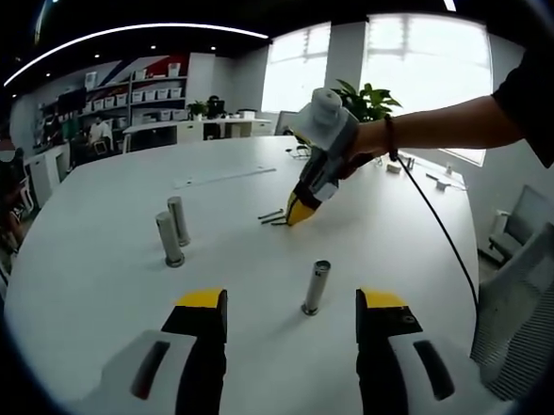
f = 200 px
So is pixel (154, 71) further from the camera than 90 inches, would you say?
yes
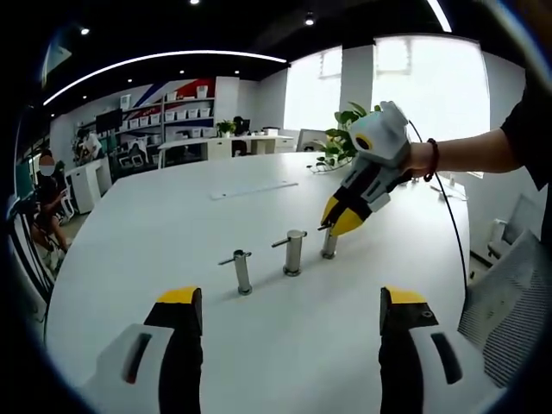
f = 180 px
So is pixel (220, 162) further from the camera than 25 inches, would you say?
yes
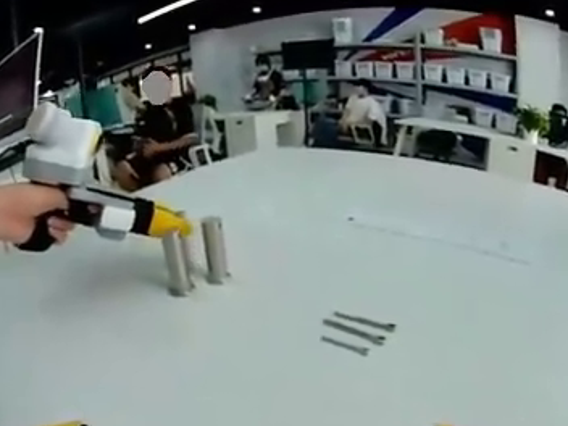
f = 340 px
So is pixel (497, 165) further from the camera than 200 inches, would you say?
no
